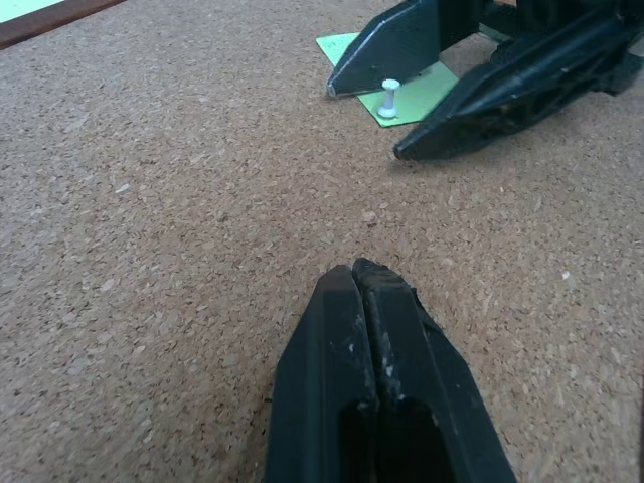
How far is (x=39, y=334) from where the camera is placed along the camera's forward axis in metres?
0.093

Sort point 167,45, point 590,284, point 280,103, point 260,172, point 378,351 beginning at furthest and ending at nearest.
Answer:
point 167,45
point 280,103
point 260,172
point 590,284
point 378,351

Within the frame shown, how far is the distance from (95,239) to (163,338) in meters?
0.039

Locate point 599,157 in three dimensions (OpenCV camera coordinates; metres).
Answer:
(0.104, -0.033, 0.147)

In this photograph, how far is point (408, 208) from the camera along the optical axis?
125 millimetres

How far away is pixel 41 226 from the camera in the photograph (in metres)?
0.112

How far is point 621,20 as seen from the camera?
0.382ft

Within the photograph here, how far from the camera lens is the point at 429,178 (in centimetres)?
13.4

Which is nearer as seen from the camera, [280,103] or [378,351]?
[378,351]

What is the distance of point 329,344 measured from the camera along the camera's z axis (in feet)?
0.213

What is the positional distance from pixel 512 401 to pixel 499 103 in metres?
0.082

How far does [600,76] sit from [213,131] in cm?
12.9

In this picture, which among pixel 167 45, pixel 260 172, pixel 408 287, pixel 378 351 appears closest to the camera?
pixel 378 351

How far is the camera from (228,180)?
0.128m

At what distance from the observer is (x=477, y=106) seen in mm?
117

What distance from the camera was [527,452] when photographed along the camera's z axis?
0.083 metres

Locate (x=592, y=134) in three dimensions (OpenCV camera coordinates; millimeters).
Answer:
(107, -44, 156)

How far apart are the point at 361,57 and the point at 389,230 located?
0.076 metres

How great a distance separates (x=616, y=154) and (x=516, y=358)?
0.341 ft

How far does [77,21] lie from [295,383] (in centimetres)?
21.6

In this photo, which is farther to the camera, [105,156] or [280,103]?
[280,103]

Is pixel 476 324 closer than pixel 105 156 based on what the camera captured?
Yes

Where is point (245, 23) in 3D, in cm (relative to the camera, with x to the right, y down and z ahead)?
(-3.9, -11.2, 19.9)
